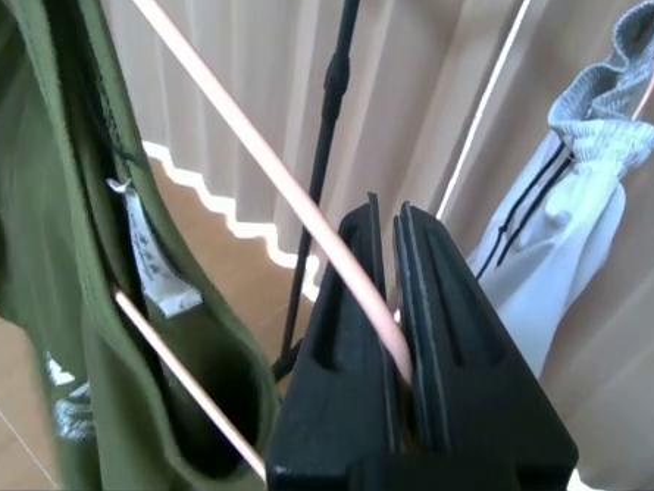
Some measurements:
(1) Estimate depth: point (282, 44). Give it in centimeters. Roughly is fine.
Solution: Point (282, 44) sits about 84 cm away.
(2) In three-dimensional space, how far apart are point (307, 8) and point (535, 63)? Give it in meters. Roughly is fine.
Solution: Roughly 0.38 m in a straight line.
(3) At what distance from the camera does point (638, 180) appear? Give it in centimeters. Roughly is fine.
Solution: It's about 63 cm away.
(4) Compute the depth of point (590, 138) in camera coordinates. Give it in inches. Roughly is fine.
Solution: It's 13 in away.
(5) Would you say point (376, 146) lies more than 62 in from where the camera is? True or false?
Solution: False.
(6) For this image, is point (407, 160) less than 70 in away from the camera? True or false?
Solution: True.
